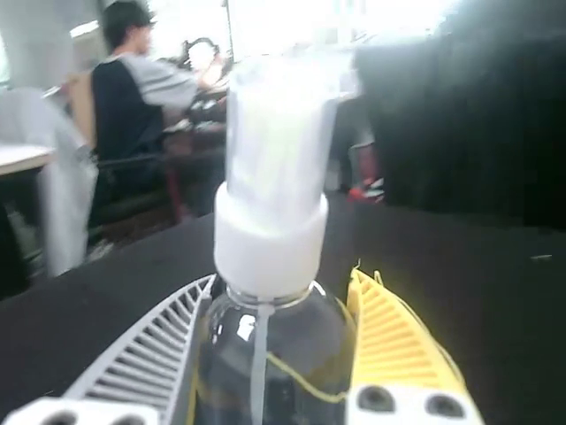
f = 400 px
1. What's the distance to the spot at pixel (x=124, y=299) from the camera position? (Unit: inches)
Around 12.2in.
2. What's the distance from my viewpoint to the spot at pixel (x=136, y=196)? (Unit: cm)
Around 150.5cm.
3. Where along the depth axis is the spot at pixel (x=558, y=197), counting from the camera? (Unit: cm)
Around 48.5cm.
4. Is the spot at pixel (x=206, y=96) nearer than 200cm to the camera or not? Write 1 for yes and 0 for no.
1
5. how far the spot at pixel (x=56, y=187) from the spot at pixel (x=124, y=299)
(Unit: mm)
Around 1086mm.
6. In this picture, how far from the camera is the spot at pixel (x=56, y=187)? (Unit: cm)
Around 123.7cm.
